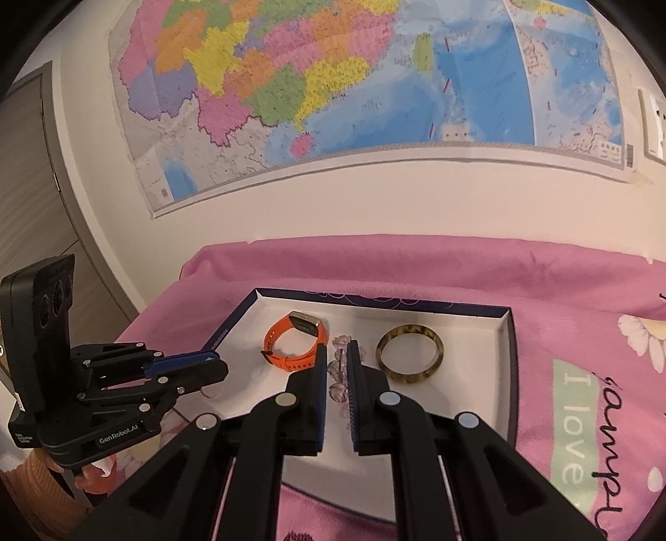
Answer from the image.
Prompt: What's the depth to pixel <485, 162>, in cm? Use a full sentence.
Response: From the viewpoint of this photo, pixel <485, 162> is 21.4 cm away.

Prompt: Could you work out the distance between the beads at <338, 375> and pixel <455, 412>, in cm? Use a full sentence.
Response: distance from the beads at <338, 375> to pixel <455, 412> is roughly 10.3 cm

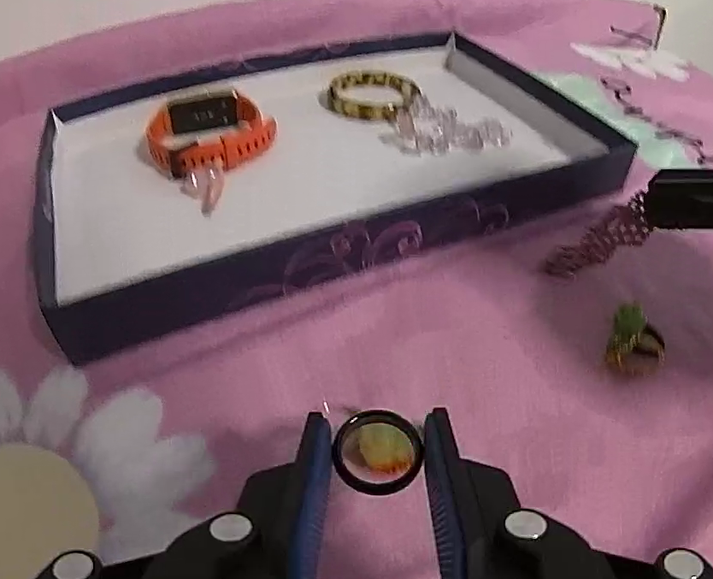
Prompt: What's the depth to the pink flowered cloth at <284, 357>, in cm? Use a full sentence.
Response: From the viewpoint of this photo, the pink flowered cloth at <284, 357> is 18.7 cm away.

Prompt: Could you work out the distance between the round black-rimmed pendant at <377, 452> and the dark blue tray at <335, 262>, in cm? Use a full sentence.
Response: distance from the round black-rimmed pendant at <377, 452> to the dark blue tray at <335, 262> is roughly 9.6 cm

